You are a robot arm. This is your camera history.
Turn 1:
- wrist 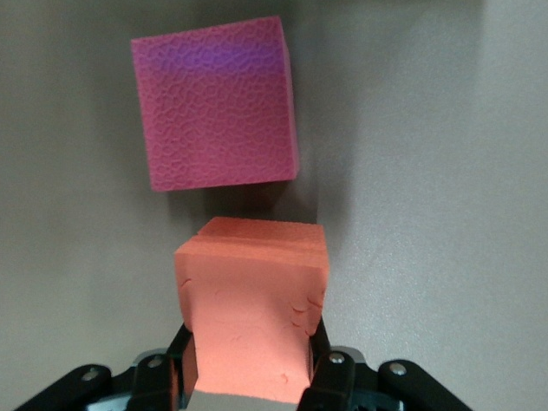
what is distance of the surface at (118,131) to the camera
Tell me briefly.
Looks like 20 centimeters.
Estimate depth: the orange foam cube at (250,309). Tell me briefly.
The depth is 13 centimeters.
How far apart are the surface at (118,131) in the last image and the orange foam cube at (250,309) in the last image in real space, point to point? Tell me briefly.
~14 centimeters
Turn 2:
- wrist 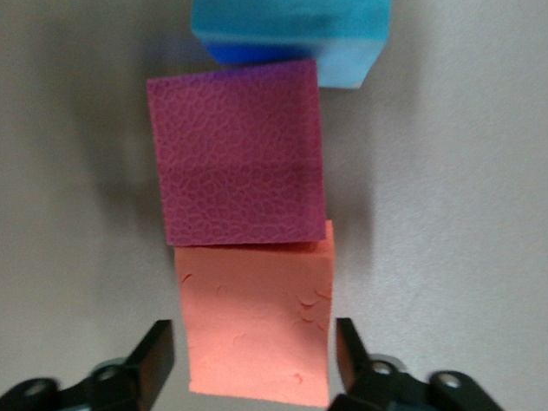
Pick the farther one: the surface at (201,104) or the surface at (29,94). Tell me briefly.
The surface at (29,94).
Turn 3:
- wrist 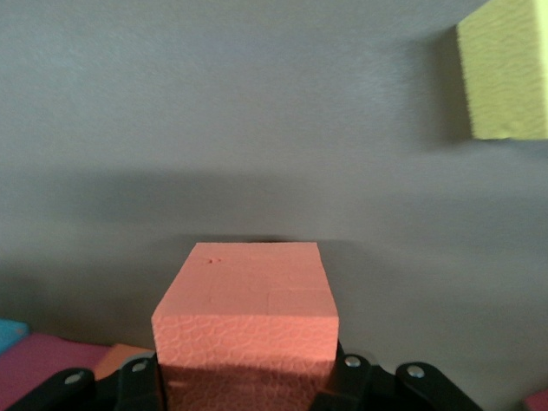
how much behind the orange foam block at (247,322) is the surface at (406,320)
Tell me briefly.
Around 10 centimeters, I think.
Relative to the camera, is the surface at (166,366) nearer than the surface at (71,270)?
yes
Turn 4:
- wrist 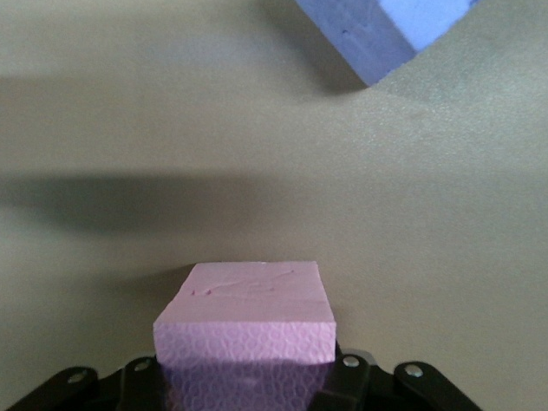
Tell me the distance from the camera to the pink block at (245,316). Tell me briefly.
11 centimeters from the camera.
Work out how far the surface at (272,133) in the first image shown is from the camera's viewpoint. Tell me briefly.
Around 14 centimeters.
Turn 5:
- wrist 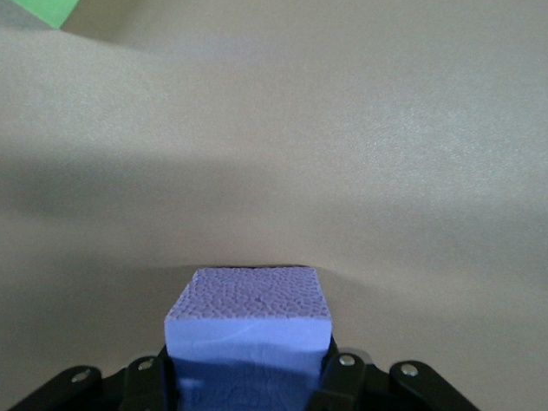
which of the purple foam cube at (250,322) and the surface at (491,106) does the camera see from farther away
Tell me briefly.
The surface at (491,106) sits farther back.
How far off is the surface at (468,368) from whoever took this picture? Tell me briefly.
That's 18 centimeters.
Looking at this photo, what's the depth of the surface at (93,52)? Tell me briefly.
Roughly 17 centimeters from the viewpoint.
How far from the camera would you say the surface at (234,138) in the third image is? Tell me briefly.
I'd say 19 centimeters.
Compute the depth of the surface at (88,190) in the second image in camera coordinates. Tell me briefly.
It's 19 centimeters away.
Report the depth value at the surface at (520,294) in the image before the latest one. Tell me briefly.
Around 17 centimeters.
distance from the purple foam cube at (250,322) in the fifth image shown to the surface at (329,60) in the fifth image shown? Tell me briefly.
My estimate is 13 centimeters.
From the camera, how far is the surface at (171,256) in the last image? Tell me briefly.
Depth: 18 centimeters.
